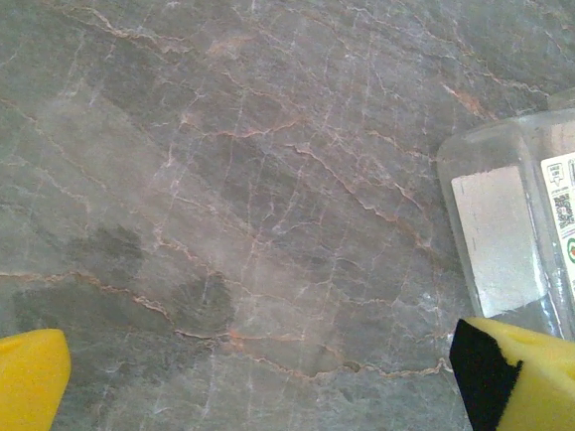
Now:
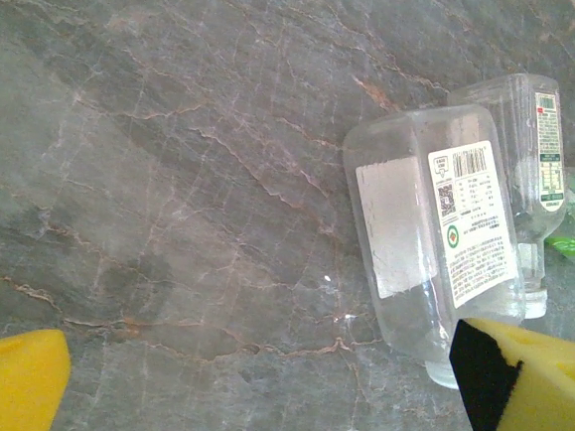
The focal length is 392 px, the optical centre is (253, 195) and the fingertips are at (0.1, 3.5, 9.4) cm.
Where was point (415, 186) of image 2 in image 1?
[526, 196]
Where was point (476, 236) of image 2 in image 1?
out of view
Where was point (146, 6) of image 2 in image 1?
[242, 30]
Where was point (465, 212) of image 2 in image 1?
out of view
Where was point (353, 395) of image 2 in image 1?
[460, 423]
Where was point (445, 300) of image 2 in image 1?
[568, 320]
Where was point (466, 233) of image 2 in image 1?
out of view
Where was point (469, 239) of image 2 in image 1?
out of view
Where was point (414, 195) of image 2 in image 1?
[525, 205]
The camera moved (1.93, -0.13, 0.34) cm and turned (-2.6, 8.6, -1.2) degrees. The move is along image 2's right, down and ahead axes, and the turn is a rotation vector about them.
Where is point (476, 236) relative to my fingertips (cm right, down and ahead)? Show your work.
Match in image 1: out of view, so can't triangulate
Depth ≈ 22.2 cm
Right of the camera ≈ 12.8 cm
Down from the camera ≈ 2.4 cm
Offset = (right, down, depth) - fingertips = (12.8, 2.4, 22.2) - (0.1, 3.5, 9.4) = (12.7, -1.1, 12.8) cm
Between the fingers? no
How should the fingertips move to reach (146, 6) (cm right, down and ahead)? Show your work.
Match in image 1: (242, 30)
Lens distortion: small
With the camera's turn undone = (242, 30) rotated by (2.6, -8.6, 1.2) degrees = (185, 5)
Parallax in x = 185 - 146 = 39 px
Pixels from centre = 185 - 253 = -68 px
Depth = (focal length · move right - pixels from centre · move ahead) / parallax = (392 · 1.93 - (-68) · 0.34) / 39 = (756.56 - (-23.12)) / 39 = 779.68 / 39 = 20.0 cm
Right of the camera = (x - centre x) · depth / focal length = (146 - 253) · 20.0 / 392 = -5.5 cm
Down from the camera = (y - centre y) · depth / focal length = (6 - 195) · 20.0 / 392 = -9.6 cm
Offset = (right, down, depth) - fingertips = (-5.5, -9.6, 20.0) - (0.1, 3.5, 9.4) = (-5.6, -13.1, 10.6) cm
Between the fingers? no
